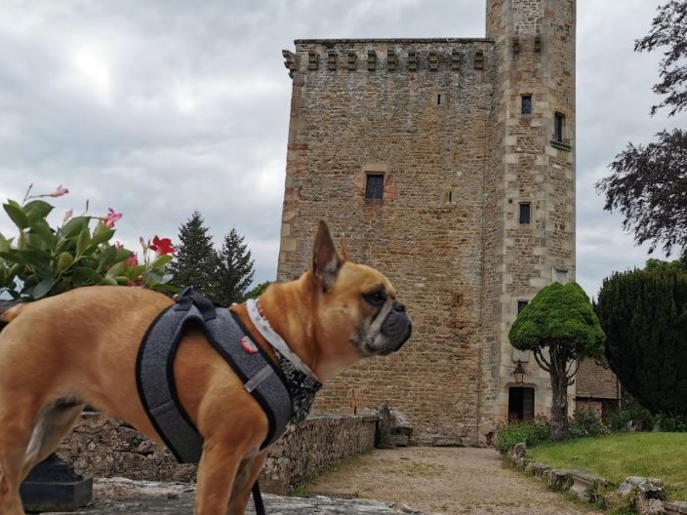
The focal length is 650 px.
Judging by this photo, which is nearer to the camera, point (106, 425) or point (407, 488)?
point (106, 425)

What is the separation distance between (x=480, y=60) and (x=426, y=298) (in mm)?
9123

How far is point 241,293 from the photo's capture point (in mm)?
41145

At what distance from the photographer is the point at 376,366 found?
2282cm

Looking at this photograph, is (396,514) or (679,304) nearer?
(396,514)

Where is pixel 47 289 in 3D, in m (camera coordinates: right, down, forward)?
(-1.32, 0.14, 3.02)

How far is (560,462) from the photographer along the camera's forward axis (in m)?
12.7

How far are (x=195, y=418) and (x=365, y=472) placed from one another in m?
11.3

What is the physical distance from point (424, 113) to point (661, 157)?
8587 millimetres

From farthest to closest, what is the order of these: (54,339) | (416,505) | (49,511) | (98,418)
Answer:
(416,505)
(98,418)
(49,511)
(54,339)

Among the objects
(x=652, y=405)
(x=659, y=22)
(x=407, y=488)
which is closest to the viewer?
(x=407, y=488)

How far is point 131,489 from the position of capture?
358 cm

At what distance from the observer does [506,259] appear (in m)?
21.4

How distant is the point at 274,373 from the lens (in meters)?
2.05

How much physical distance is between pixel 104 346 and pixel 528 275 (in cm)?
2020

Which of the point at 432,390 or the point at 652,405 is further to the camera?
the point at 432,390

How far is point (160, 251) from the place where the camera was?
3.45 metres

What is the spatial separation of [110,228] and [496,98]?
2201cm

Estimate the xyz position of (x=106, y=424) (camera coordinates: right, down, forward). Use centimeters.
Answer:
(-246, 175, 704)

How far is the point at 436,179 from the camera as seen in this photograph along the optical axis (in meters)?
23.6

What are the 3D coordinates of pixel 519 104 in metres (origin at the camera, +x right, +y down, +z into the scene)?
(6.29, -5.45, 22.54)

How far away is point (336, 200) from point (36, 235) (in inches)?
838

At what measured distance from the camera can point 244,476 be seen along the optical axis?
2.29 metres
